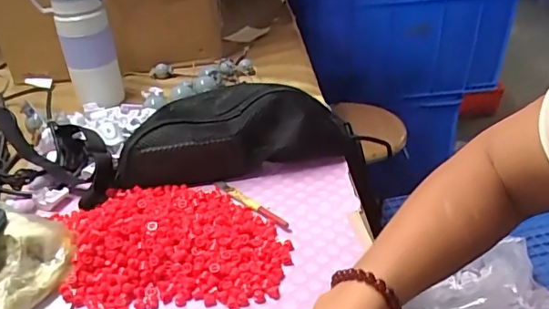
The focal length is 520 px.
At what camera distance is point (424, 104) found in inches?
73.75

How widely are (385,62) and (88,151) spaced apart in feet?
4.128

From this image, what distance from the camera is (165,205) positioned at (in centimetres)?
53.4

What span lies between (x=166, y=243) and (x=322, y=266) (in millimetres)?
148

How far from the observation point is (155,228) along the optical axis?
489mm

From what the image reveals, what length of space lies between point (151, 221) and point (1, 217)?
14.1cm

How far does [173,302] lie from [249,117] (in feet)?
0.817

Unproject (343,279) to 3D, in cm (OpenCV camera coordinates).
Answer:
(5.0, 9.0, 36.9)

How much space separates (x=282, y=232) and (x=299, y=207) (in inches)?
2.10

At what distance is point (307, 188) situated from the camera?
59.5 centimetres

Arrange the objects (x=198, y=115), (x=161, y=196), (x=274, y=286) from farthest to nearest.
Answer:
(x=198, y=115), (x=161, y=196), (x=274, y=286)

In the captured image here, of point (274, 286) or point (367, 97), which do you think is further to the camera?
point (367, 97)

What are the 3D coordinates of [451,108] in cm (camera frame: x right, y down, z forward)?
(64.3, -16.6, 196.5)

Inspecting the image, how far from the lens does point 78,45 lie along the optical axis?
82.6cm

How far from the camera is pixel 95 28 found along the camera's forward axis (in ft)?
2.686

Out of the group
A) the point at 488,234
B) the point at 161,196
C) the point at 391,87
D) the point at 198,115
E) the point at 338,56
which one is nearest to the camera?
the point at 488,234

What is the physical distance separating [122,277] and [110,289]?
0.015 meters

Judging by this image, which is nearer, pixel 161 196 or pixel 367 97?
pixel 161 196

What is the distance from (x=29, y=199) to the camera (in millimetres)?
609

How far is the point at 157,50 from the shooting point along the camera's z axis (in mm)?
1061

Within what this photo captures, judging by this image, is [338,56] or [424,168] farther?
[424,168]

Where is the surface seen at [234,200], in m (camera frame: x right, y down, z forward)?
(-0.044, 0.050, 0.565)

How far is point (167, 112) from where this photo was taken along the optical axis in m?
0.629
